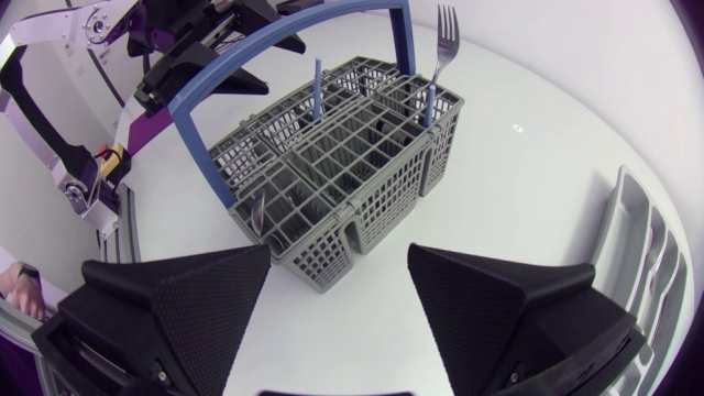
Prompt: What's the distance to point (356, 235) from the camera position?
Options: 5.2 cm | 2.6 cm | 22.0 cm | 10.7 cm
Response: 22.0 cm

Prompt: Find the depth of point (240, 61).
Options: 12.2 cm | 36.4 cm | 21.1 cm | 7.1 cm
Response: 12.2 cm

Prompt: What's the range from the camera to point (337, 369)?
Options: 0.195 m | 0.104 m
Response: 0.195 m

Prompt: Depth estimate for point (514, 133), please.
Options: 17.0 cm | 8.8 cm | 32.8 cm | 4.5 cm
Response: 32.8 cm

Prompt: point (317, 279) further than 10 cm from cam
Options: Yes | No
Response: Yes

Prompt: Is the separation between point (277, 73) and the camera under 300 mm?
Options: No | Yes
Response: No

